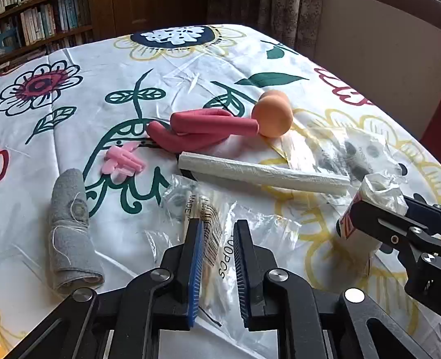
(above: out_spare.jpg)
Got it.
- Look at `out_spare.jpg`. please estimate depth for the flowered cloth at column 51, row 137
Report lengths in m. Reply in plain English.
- The camera is separated from the flowered cloth at column 51, row 137 by 0.213 metres.
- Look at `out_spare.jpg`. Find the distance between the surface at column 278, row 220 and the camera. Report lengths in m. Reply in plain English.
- The range from the camera to the surface at column 278, row 220 is 0.177 metres.
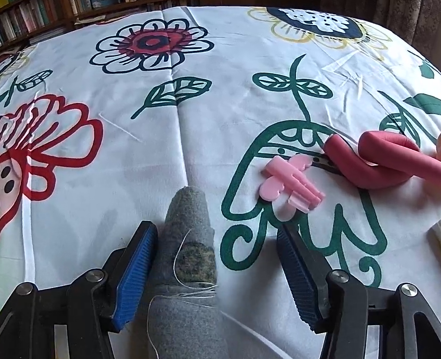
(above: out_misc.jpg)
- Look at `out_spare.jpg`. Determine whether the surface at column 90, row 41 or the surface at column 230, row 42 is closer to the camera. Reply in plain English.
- Of the two, the surface at column 90, row 41 and the surface at column 230, row 42, the one nearest the camera is the surface at column 230, row 42.
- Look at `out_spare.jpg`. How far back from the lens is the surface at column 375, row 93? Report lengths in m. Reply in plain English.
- The scene depth at the surface at column 375, row 93 is 0.973 metres.
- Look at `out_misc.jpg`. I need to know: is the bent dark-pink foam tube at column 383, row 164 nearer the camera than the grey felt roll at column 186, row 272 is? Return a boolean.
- false
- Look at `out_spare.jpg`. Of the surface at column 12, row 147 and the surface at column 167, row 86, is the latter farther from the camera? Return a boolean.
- true
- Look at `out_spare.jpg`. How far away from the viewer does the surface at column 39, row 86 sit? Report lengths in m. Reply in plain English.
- In camera coordinates, the surface at column 39, row 86 has a depth of 0.279 metres.
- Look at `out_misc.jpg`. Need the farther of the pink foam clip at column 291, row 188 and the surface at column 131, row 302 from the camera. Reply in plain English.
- Of the pink foam clip at column 291, row 188 and the surface at column 131, row 302, the more distant from the viewpoint is the pink foam clip at column 291, row 188.
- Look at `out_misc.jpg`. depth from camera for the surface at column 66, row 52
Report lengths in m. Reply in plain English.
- The photo places the surface at column 66, row 52 at a depth of 0.269 metres.
